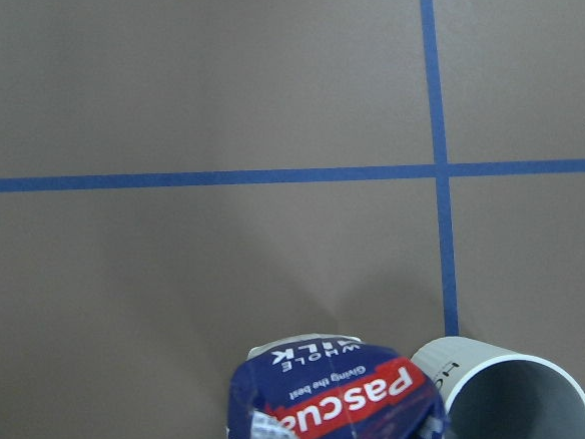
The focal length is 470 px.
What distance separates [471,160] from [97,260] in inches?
11.13

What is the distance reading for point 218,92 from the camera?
350 mm

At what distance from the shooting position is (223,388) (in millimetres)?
326

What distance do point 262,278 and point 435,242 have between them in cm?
12.9

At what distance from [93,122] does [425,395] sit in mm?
295

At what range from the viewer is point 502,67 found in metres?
0.355

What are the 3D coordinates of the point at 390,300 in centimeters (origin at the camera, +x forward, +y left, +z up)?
(33.4, -7.1, -5.8)

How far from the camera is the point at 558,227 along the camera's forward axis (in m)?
0.342

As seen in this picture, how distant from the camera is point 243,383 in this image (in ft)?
0.625

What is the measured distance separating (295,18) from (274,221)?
156 mm

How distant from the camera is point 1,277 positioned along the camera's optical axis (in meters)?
0.334

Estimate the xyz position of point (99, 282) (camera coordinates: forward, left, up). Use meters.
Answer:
(0.334, 0.137, -0.045)

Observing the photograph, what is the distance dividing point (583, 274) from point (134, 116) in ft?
1.151

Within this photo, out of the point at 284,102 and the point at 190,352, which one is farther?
the point at 284,102

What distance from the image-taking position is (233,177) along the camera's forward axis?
34.3 centimetres

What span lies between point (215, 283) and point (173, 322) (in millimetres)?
40

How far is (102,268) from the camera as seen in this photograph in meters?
0.335

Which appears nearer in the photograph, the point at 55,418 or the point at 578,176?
the point at 55,418

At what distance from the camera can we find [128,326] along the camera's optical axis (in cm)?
33.1

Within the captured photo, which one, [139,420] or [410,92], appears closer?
[139,420]

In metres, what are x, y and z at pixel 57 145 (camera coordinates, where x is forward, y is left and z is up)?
(0.345, 0.171, 0.054)
